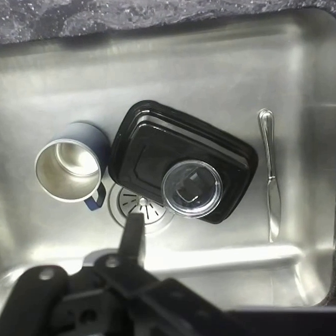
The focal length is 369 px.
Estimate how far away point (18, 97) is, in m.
0.546
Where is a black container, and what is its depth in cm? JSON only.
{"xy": [180, 149], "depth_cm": 52.5}
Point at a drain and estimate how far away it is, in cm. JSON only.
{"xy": [129, 201], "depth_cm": 61.3}
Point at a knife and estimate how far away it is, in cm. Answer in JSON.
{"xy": [269, 160], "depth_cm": 57.8}
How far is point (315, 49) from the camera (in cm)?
48.0
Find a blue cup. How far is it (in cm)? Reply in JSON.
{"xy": [73, 162], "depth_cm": 58.1}
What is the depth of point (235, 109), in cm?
55.0
